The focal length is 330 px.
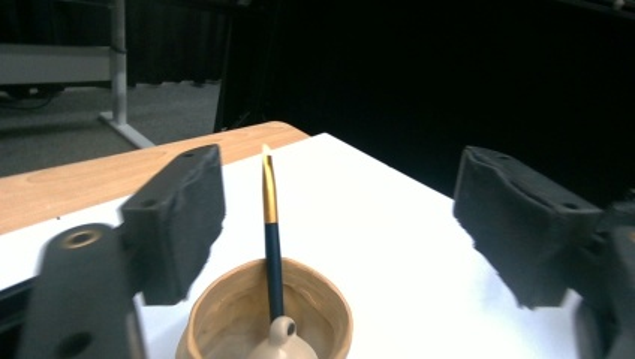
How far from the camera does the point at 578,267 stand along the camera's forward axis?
0.072 m

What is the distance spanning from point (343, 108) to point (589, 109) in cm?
64.3

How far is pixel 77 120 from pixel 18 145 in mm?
320

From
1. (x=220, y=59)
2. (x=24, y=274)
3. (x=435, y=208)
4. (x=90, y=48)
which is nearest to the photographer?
(x=24, y=274)

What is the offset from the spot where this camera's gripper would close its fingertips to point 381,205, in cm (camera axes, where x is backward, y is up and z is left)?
(-29.6, -2.7, -7.1)

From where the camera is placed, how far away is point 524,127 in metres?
0.818

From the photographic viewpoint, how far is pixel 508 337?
0.276 meters

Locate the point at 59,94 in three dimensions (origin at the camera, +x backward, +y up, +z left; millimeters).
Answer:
(-1727, 451, 1381)

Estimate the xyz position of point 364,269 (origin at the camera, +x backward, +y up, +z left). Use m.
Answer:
(-0.299, -0.084, -0.045)

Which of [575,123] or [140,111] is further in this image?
[140,111]

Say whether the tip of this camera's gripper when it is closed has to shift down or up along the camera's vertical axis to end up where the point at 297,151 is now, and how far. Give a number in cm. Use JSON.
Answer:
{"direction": "up", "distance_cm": 4.6}

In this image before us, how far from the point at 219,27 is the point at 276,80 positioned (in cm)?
137.0

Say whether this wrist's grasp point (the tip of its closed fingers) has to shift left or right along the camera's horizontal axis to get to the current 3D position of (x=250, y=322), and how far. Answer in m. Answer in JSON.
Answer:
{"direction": "left", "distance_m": 0.045}

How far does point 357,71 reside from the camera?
3.368 ft

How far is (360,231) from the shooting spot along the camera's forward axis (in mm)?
350

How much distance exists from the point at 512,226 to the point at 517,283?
0.050 feet

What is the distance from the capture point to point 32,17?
1.455 metres

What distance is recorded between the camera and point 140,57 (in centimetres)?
194.7

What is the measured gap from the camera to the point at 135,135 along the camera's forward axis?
5.001ft

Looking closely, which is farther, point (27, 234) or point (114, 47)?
point (114, 47)

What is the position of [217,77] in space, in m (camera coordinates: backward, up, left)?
(-2.492, 0.785, 0.755)

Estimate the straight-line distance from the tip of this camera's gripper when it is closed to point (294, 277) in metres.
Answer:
0.081

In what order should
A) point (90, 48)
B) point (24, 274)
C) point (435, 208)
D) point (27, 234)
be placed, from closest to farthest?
point (24, 274)
point (27, 234)
point (435, 208)
point (90, 48)

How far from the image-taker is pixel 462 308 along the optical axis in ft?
0.955

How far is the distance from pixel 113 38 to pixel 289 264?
63.50 inches

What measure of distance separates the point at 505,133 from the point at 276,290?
2.900 feet
